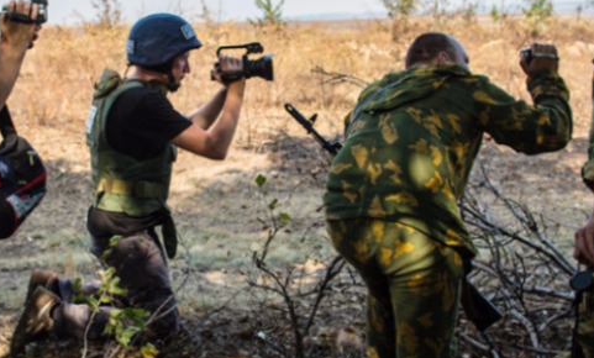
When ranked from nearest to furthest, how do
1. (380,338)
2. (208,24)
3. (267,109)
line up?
(380,338), (267,109), (208,24)

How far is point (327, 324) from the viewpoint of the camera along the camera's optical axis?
14.7 ft

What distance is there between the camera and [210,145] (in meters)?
3.58

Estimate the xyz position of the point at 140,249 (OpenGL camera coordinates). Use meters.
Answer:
(-0.71, -0.32, -3.74)

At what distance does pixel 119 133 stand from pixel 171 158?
1.13 feet

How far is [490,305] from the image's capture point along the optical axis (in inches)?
129

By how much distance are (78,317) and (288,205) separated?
14.9 feet

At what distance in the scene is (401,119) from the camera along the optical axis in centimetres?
283

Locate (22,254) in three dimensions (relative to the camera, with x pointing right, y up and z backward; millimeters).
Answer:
(-2335, -645, -7000)

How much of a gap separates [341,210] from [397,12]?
14.7m

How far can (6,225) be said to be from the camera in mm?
3671

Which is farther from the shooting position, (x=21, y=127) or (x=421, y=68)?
(x=21, y=127)

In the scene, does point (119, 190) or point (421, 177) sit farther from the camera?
point (119, 190)

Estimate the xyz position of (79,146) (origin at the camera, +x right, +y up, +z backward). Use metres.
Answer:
(-2.85, 0.43, -10.86)

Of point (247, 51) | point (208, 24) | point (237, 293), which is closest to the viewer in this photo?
point (247, 51)

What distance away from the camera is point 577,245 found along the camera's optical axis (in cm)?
291

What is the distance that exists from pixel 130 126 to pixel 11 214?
684 millimetres

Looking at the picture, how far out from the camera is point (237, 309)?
4730 mm

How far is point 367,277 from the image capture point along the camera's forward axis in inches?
116

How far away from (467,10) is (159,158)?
15.0 metres

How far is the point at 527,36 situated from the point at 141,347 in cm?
1818

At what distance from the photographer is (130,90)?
140 inches

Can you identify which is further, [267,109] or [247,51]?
[267,109]
